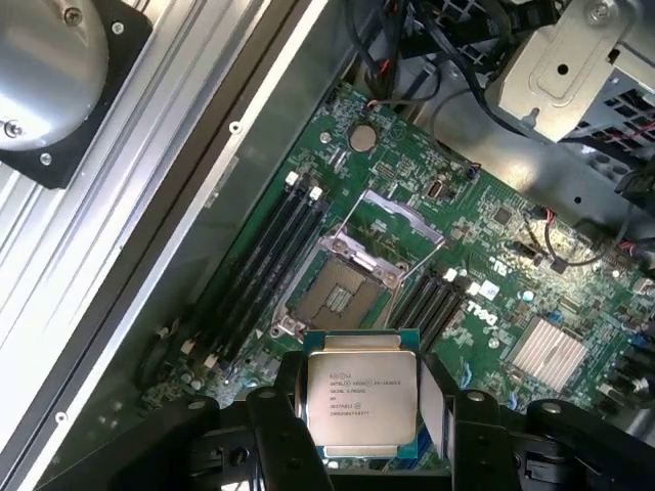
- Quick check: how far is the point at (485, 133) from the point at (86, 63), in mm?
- 307 millimetres.
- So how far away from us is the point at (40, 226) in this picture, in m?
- 0.333 metres.
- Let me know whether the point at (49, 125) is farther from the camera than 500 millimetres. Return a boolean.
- False
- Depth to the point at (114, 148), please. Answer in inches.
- 12.9 inches.
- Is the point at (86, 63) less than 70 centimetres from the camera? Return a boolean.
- True
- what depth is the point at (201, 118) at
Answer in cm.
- 15.3 centimetres.
